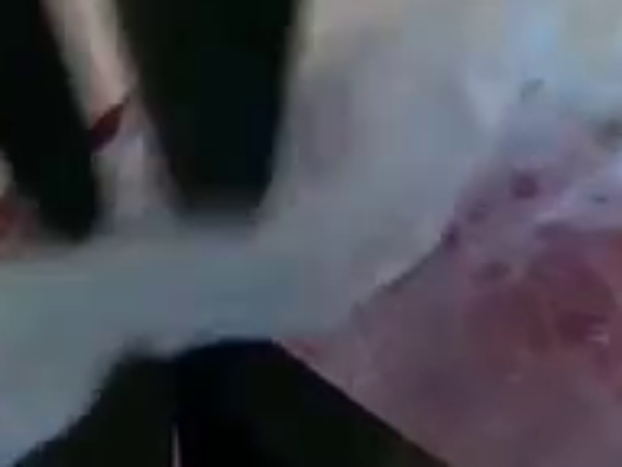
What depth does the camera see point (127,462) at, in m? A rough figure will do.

~0.07 meters

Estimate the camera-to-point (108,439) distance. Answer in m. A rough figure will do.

~0.07 meters

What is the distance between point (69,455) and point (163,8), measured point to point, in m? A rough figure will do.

~0.03 meters

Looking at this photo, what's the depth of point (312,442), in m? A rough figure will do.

~0.07 meters

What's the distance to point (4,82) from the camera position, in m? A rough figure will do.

~0.06 meters

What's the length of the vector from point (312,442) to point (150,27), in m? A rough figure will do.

~0.03 meters

